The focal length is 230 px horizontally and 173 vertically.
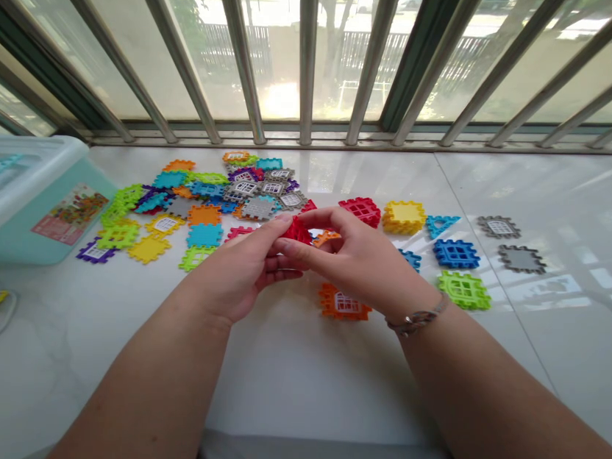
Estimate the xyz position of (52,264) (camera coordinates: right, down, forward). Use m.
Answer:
(-0.369, 0.067, 0.315)

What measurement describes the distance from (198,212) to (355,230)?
27.4 centimetres

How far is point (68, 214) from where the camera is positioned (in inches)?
12.47

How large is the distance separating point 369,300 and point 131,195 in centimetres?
43.3

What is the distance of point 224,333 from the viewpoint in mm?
190

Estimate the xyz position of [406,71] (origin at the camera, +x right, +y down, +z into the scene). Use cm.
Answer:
(18.0, -37.4, 41.0)

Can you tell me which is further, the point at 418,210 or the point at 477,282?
the point at 418,210

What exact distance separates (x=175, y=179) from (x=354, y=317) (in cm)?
40.8

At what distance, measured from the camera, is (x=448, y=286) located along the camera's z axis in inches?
11.92

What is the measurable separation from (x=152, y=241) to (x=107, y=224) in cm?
8.8

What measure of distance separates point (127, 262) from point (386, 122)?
1.998 ft

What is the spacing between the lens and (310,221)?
254mm

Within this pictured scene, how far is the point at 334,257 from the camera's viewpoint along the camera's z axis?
0.662 feet

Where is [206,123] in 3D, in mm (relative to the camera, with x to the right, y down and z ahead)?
(-201, -284, 447)

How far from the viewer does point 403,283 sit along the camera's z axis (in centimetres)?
18.6

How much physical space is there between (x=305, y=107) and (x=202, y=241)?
0.361m

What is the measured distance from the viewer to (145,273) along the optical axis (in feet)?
1.041

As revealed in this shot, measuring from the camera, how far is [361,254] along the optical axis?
7.86 inches

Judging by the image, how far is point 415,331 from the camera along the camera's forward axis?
178 mm
